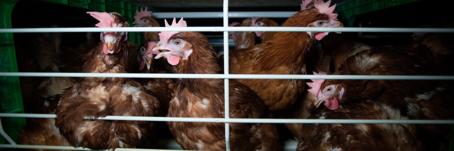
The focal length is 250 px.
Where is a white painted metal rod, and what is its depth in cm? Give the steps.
Pixel: (221, 14)
Edges: (153, 15), (296, 12)
Apparent span = sqrt((296 - 153)^2 + (15 - 12)^2) = 143 px
Physical span ≈ 37.0 cm
Depth = focal length * physical span / apparent span = 250 * 37.0 / 143 = 64.7 cm
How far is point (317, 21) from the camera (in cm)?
43.6
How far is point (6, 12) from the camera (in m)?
0.35
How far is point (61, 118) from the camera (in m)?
0.34
